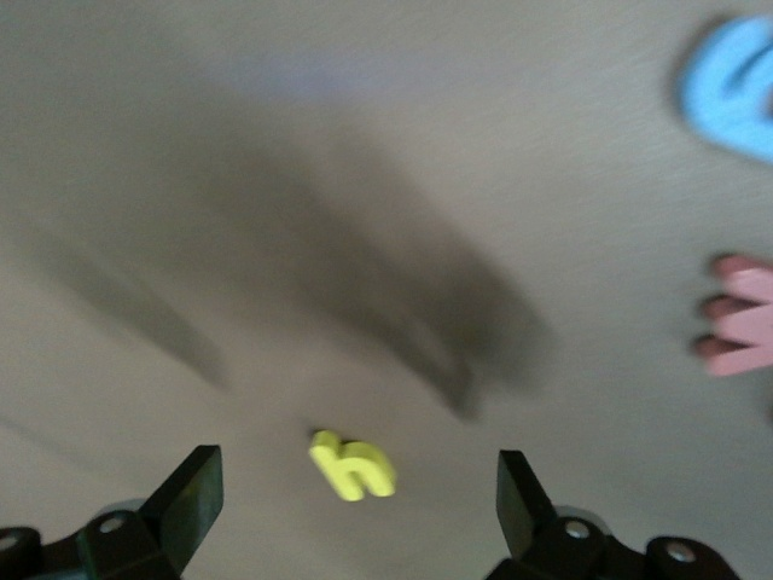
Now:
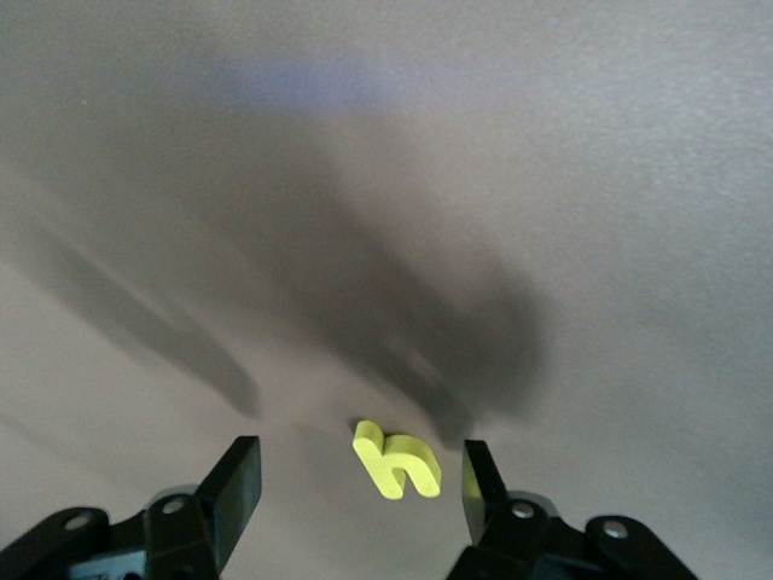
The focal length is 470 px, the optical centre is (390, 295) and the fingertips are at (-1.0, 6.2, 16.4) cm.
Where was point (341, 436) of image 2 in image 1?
[303, 442]
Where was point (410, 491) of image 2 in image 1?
[372, 493]
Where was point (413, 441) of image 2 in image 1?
[366, 446]
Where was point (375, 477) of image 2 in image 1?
[333, 481]
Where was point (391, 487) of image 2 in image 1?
[351, 488]
